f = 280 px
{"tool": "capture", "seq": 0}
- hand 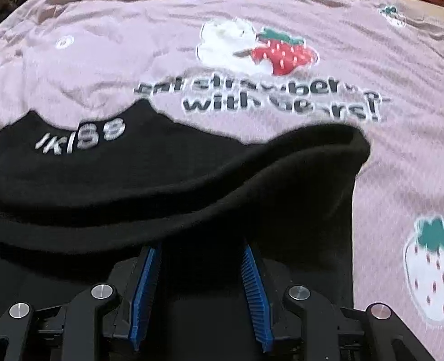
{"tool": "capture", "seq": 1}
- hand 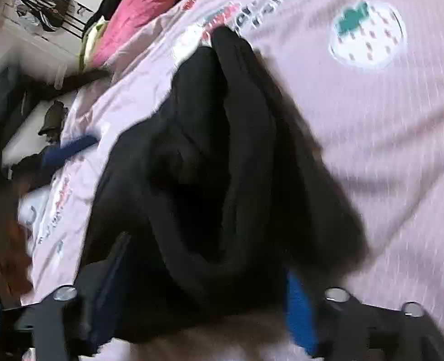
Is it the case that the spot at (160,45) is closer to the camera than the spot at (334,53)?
no
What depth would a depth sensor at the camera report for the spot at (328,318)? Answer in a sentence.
The depth of the spot at (328,318) is 7.3 cm.
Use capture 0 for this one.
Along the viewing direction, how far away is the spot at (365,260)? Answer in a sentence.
The spot at (365,260) sits 14.9 cm from the camera.
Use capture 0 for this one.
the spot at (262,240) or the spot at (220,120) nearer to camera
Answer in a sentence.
When the spot at (262,240) and the spot at (220,120) are compared by distance to the camera, the closer is the spot at (262,240).
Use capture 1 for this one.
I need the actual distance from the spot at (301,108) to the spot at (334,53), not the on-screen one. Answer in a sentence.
In the real scene, the spot at (301,108) and the spot at (334,53) are separated by 5.0 cm, point to point.
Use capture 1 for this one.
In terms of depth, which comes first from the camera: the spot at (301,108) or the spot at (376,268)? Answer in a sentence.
Of the spot at (301,108) and the spot at (376,268), the camera is closer to the spot at (376,268).
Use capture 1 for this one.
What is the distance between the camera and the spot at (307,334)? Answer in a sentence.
As far as I can tell, the spot at (307,334) is 7.3 cm from the camera.
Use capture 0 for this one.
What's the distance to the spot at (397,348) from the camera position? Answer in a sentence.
The depth of the spot at (397,348) is 5.5 cm.
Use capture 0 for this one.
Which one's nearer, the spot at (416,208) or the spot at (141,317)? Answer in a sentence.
Checking the spot at (416,208) against the spot at (141,317), the one with less depth is the spot at (141,317).
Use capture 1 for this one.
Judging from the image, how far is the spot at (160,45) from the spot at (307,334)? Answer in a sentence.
As the crow flies, the spot at (160,45) to the spot at (307,334) is 60.4 cm.
